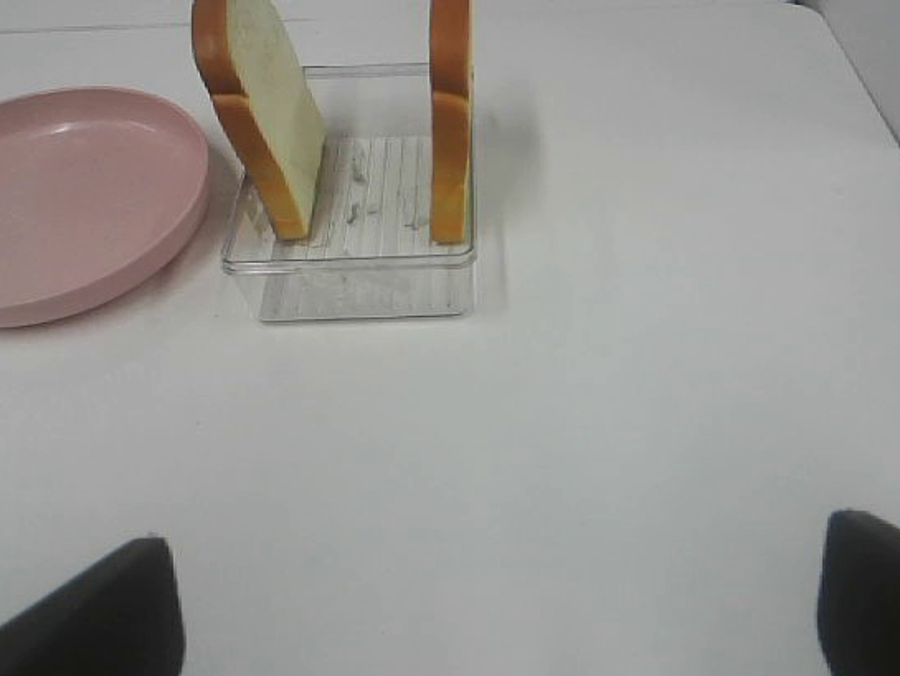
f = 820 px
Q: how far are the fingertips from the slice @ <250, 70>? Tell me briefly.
14.3 in, roughly.
